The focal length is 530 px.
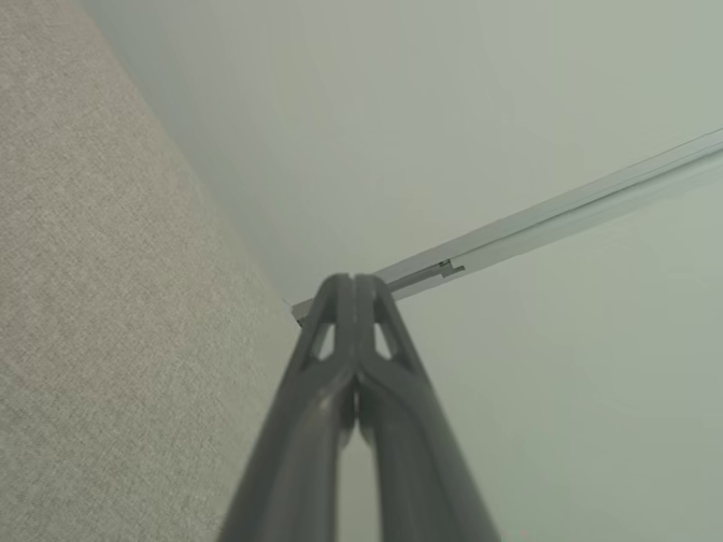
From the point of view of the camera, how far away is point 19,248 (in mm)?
205

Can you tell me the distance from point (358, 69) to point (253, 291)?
35.9 cm

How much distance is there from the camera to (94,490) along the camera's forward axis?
19.2 cm

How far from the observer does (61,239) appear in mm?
229

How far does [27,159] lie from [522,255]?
0.66m

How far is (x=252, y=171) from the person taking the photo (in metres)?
0.68

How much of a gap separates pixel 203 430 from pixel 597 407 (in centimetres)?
82.9

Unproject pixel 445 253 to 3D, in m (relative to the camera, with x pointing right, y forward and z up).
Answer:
(0.124, 0.764, 0.027)

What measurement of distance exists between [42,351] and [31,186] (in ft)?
0.25

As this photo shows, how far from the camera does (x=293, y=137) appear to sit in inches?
26.12

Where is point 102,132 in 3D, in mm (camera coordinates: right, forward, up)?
(-145, 294, 78)

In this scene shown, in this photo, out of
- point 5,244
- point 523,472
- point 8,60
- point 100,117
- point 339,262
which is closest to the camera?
point 5,244

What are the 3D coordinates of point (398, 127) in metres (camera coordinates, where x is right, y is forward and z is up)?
(0.048, 0.664, 0.184)

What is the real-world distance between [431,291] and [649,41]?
0.43 m

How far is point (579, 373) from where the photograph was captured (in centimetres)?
88.0

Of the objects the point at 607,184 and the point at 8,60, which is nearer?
the point at 8,60

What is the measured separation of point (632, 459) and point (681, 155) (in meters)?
0.59

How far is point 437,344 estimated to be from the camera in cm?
83.9

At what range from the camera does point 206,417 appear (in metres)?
0.27

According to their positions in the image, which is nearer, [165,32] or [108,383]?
[108,383]

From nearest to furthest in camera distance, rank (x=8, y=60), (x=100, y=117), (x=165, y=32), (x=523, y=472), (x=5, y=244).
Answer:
1. (x=5, y=244)
2. (x=8, y=60)
3. (x=100, y=117)
4. (x=165, y=32)
5. (x=523, y=472)

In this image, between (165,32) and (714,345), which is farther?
(714,345)

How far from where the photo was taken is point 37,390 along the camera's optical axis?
7.42 inches
